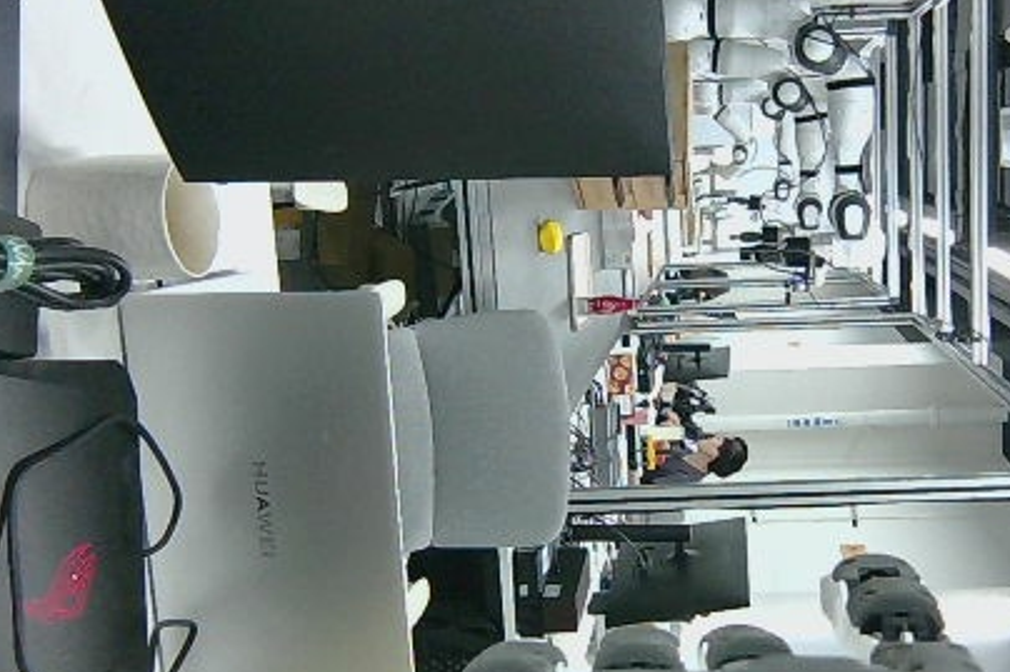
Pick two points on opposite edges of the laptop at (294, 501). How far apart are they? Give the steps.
Physical size ≈ 15.7 cm
Endpoints: (183, 510), (395, 493)
Apparent size = √((395 - 183)² + (510 - 493)²) = 213 px
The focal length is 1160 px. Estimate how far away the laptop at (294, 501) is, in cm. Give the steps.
Distance from the camera = focal length × physical size / apparent size = 1160 × 15.7 / 213 = 85.5 cm
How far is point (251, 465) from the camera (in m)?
0.81
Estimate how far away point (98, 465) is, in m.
0.74
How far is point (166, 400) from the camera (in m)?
0.81
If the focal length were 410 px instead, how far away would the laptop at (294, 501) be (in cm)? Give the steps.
Distance from the camera = focal length × physical size / apparent size = 410 × 15.7 / 213 = 30.2 cm
